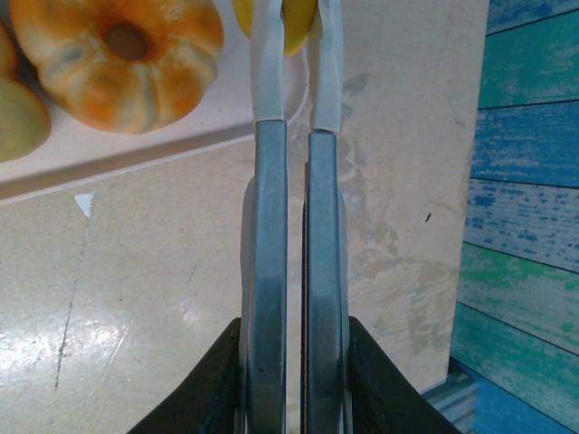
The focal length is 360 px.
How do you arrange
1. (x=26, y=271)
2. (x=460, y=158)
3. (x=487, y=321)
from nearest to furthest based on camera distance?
(x=26, y=271) < (x=460, y=158) < (x=487, y=321)

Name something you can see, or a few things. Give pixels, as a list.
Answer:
- round roll [118,54]

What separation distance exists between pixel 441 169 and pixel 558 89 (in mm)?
136

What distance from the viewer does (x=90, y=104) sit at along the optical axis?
0.151m

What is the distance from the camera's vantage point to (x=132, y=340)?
21.9cm

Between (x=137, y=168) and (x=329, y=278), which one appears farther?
(x=137, y=168)

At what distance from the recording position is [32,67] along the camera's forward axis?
160 mm

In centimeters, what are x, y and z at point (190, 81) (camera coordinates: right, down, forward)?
(-4.6, -6.2, 16.5)

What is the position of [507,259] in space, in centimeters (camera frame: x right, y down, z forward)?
(24.2, 5.0, 39.1)

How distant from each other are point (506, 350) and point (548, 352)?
0.149ft

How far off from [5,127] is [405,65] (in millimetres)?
271

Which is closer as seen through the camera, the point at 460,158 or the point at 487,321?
the point at 460,158

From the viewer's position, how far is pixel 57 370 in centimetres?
20.1

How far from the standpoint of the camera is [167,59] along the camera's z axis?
0.158 metres

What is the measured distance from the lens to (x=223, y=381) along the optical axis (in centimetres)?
6.3

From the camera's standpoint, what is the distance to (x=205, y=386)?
0.061 m

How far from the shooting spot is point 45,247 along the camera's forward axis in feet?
0.614

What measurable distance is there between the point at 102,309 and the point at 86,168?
83mm
